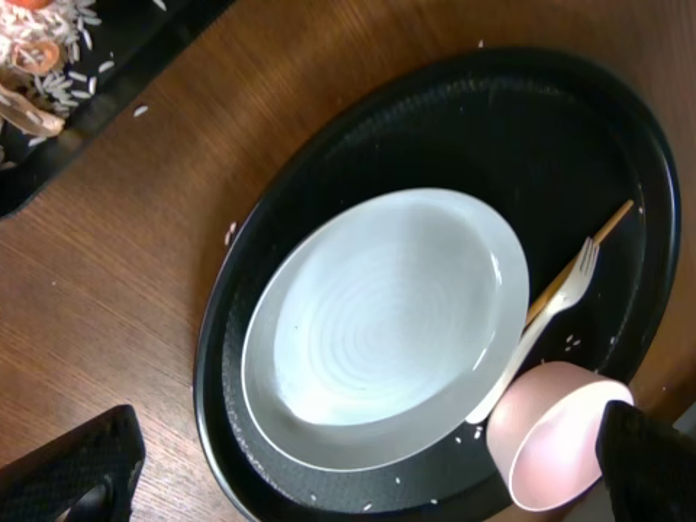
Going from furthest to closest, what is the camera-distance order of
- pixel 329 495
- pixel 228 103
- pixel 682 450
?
pixel 329 495 → pixel 228 103 → pixel 682 450

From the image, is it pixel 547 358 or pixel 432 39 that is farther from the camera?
pixel 547 358

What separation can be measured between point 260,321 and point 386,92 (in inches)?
5.15

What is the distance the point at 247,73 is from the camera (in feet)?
0.699

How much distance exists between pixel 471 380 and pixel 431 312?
0.064 m

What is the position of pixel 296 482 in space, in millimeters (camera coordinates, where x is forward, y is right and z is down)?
(309, -33, 145)

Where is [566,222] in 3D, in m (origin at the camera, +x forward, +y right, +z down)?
(0.316, 0.151, -0.027)

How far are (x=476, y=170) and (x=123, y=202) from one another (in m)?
0.186

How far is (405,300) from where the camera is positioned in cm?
28.8

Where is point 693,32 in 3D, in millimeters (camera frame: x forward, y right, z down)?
(299, 231, -153)

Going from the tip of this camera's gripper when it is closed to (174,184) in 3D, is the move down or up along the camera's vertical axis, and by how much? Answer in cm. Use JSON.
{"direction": "up", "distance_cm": 6.9}

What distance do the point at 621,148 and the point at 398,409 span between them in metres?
0.233

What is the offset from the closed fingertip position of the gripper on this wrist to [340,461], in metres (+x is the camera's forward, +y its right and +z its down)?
(0.205, -0.009, 0.094)

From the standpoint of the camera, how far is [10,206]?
0.168 meters

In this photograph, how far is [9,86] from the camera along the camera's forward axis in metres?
0.179

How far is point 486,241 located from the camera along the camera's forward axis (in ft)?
0.926

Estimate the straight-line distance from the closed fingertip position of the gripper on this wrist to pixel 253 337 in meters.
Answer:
0.162

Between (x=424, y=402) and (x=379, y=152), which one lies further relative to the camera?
(x=424, y=402)

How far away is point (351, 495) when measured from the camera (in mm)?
335

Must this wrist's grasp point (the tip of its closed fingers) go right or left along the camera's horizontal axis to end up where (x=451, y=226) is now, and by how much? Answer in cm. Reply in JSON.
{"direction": "right", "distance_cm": 5.7}

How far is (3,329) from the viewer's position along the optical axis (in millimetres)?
217

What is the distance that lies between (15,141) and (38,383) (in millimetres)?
115

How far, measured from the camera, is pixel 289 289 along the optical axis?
25.5 centimetres

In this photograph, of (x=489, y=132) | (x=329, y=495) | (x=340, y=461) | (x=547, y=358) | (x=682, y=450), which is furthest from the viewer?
(x=547, y=358)

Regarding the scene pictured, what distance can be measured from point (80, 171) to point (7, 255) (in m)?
0.048

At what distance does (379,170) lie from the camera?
0.817 ft
